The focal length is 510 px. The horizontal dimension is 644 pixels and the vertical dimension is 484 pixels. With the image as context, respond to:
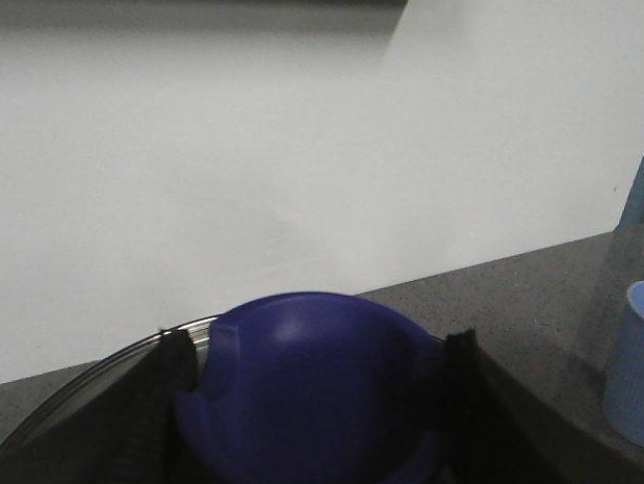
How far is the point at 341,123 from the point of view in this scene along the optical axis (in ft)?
1.36

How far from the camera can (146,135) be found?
1.144 feet

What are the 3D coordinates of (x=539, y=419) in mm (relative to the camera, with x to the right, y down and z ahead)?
(34, 28, 82)

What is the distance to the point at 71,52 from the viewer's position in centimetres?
30.6

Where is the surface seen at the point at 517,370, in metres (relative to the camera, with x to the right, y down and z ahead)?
(0.165, 0.108, 0.441)

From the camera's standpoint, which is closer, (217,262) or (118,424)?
(118,424)

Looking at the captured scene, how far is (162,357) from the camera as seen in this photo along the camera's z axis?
95mm

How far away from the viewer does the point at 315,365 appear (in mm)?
120

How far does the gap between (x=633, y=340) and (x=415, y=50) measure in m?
0.27

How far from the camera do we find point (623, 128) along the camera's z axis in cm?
58.6

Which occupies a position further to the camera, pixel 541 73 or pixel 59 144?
pixel 541 73

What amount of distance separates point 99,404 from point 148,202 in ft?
1.02

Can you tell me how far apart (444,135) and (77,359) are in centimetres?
36.5

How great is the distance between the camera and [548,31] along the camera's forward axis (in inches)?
18.57

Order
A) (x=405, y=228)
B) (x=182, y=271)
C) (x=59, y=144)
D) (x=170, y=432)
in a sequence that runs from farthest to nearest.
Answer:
(x=405, y=228) > (x=182, y=271) > (x=59, y=144) > (x=170, y=432)

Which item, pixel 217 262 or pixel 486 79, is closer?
pixel 217 262

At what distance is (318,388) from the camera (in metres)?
0.12

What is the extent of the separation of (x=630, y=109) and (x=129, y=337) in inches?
22.53

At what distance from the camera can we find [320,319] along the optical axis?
12.7 centimetres

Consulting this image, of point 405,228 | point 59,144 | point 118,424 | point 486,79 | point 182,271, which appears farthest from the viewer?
point 405,228

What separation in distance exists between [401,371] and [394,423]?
11mm

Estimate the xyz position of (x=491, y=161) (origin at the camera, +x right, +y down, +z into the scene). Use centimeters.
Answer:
(17.0, -8.1, 51.5)

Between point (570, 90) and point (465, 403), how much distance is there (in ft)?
1.67
